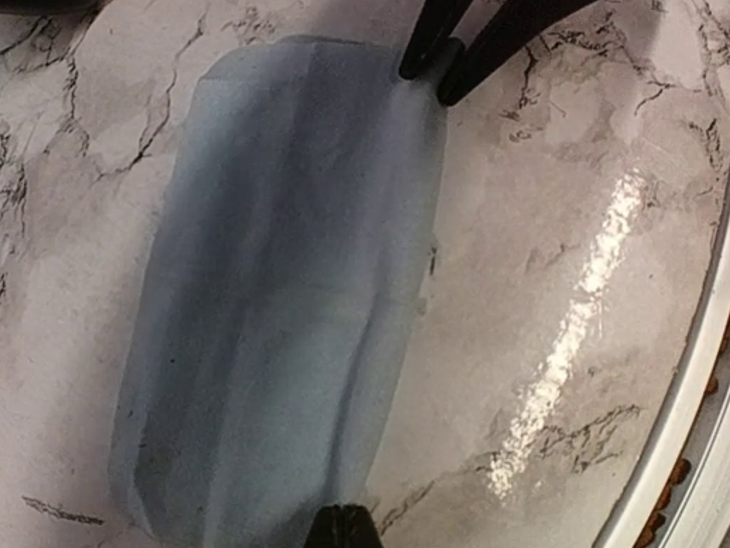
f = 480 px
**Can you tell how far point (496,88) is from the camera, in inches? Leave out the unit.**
4.7

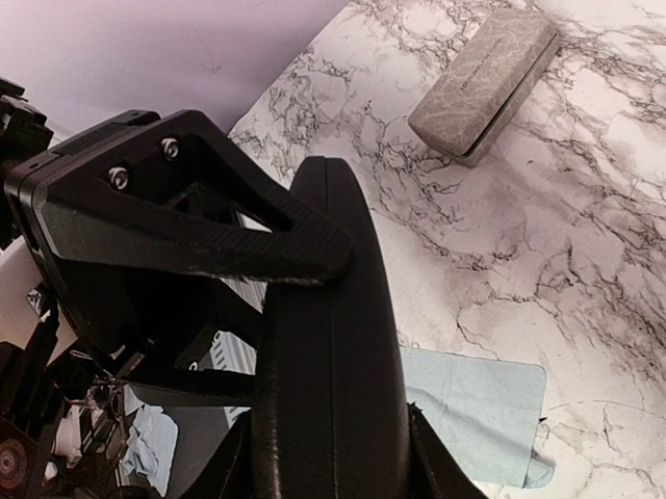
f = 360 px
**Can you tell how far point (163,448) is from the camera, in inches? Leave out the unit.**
17.7

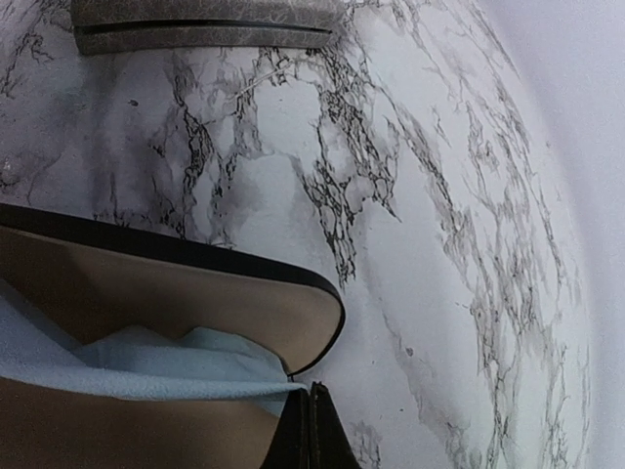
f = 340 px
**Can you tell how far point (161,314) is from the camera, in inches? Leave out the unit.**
4.2

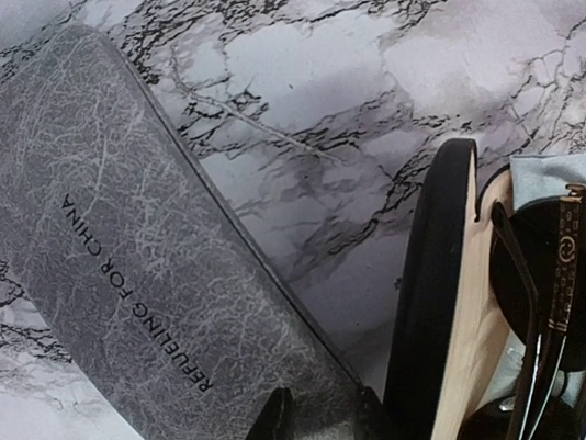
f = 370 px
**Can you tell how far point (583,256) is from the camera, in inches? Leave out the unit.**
3.6

